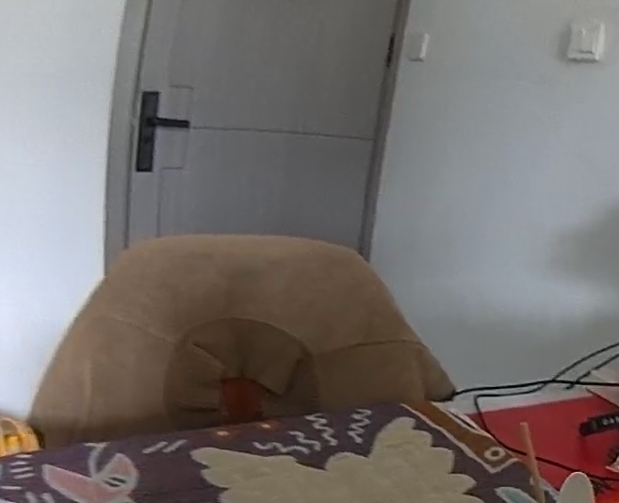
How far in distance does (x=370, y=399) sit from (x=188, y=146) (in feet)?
3.882

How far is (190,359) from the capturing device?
2.525ft

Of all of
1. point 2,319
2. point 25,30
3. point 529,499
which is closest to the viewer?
point 529,499

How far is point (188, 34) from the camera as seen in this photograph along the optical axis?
63.93 inches

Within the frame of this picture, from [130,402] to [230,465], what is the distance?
236 mm

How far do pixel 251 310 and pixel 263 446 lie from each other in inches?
9.95

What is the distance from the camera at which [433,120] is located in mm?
1662

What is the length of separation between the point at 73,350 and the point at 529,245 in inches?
38.91

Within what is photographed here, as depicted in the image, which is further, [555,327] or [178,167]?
[178,167]

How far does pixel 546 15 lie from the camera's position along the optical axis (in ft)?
4.021

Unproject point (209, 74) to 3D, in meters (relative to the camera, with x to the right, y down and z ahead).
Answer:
(-0.314, -0.535, 1.680)

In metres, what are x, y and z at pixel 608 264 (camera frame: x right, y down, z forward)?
(0.582, 0.007, 1.040)

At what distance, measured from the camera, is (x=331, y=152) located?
6.196 ft

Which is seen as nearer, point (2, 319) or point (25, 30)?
point (25, 30)

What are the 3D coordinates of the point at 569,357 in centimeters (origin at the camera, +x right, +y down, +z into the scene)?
(54.7, 21.4, 112.4)

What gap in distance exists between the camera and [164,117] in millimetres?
1665

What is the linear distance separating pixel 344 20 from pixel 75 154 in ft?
2.966

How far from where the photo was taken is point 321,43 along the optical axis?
5.838 ft

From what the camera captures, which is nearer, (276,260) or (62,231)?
(276,260)

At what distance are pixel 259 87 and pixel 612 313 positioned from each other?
1218 mm

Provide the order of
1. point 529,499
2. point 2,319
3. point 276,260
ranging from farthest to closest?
point 2,319, point 276,260, point 529,499

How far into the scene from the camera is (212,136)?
1.737 m

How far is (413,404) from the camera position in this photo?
706mm
